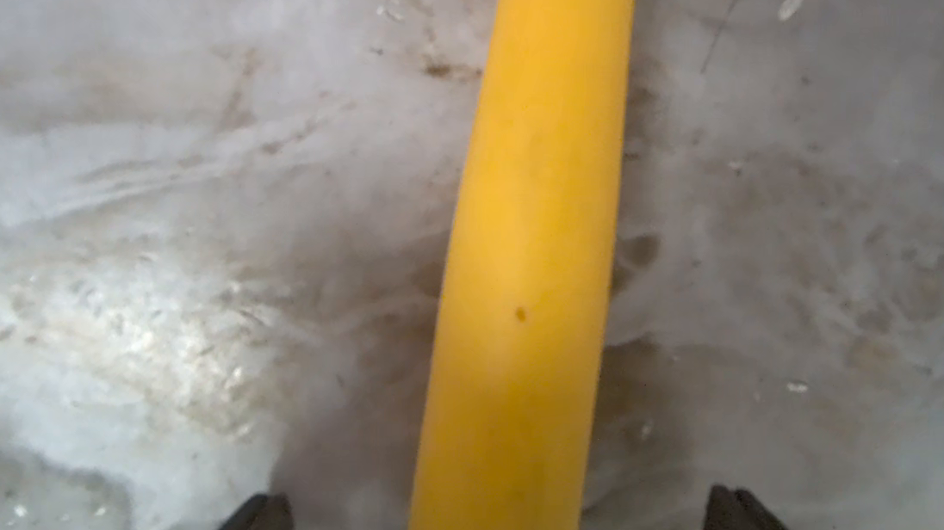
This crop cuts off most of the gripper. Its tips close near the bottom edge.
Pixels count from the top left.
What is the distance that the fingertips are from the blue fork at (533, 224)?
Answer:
about 5.3cm
